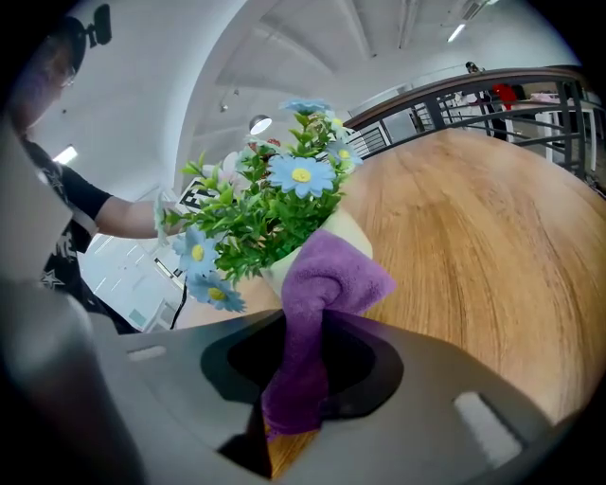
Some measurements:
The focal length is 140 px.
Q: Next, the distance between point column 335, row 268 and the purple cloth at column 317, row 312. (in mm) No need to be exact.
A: 33 millimeters
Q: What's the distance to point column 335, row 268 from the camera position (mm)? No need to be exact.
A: 99 millimeters
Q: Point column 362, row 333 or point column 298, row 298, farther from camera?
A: Point column 298, row 298
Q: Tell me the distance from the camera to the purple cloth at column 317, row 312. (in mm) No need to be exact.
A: 92 millimeters
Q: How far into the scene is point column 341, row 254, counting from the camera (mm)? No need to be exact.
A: 102 millimeters
